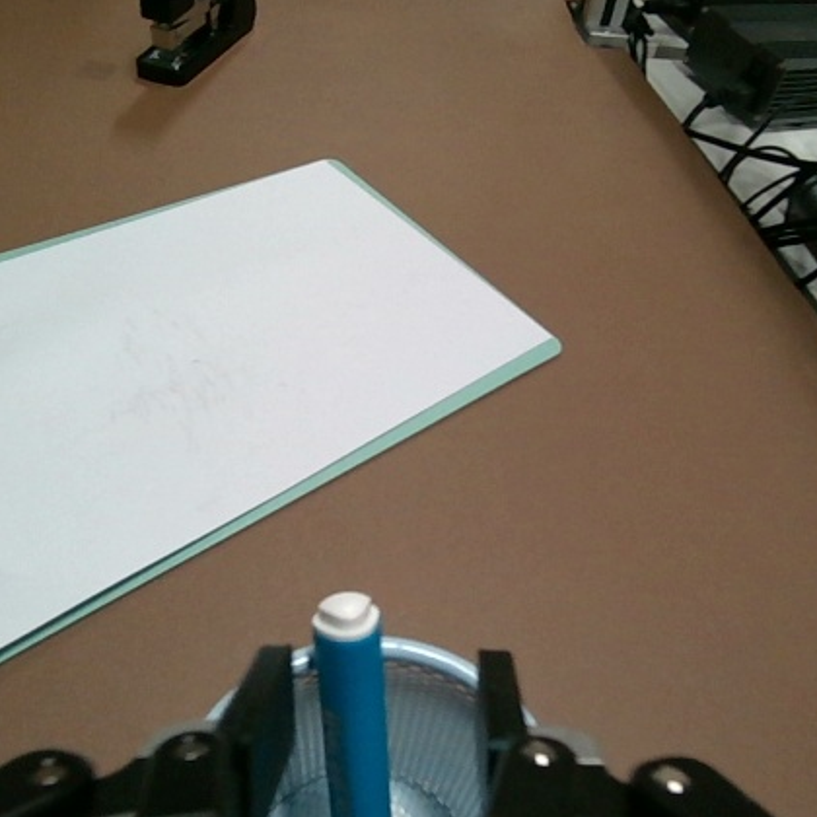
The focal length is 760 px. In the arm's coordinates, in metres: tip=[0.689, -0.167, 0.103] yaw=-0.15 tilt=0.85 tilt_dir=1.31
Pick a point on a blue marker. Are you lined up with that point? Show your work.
Blue marker: pixel (349, 619)
Spot straight below the gripper: (388, 693)
Error right in the image ≈ -0.010 m
Error up in the image ≈ 0.007 m
Image right, in the arm's axes = (cos(yaw), sin(yaw)) = (cos(-0.15), sin(-0.15)) = (0.989, -0.149)
Image up, in the arm's axes = (-sin(yaw), cos(yaw)) = (0.149, 0.989)
Move = error right · image right + error up · image up = -0.010 · (0.989, -0.149) + 0.007 · (0.149, 0.989) = (-0.009, 0.008) m
New position = tip + move = (0.689, -0.167) + (-0.009, 0.008) = (0.680, -0.159) m
Distance to move = √((-0.009)² + 0.008²) = 0.012 m
Lined up (within 0.02 m)? 0.012 < 0.02, so yes
